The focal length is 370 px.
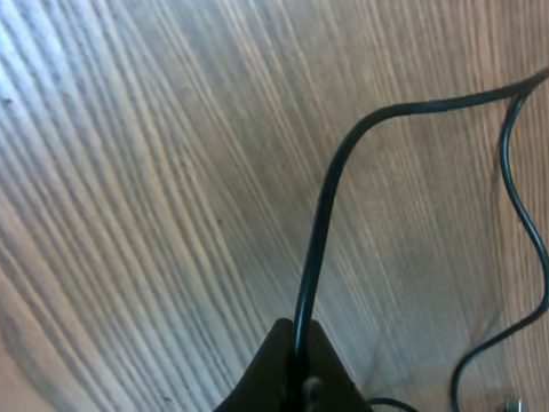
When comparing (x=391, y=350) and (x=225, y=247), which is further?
(x=391, y=350)

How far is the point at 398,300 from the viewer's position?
0.19 meters

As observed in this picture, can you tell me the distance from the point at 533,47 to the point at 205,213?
15.4cm

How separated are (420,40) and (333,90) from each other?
1.54 inches

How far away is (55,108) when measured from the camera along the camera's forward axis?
148mm

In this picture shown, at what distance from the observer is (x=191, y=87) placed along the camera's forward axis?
14.6 centimetres

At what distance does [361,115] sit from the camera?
152mm

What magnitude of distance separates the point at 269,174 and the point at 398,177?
0.06 metres

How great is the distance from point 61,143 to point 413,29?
146 mm

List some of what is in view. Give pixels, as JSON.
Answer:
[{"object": "cord", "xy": [318, 218]}]

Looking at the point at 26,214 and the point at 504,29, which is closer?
the point at 504,29

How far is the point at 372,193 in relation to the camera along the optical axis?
0.17 meters

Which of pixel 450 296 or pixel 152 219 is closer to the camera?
pixel 152 219

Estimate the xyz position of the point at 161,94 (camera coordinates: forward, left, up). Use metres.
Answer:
(0.147, 0.043, 0.043)

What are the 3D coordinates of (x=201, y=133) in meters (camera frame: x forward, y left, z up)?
(0.153, 0.029, 0.029)

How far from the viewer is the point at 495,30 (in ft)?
0.46

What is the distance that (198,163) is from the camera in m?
0.16

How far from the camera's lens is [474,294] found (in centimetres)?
18.8
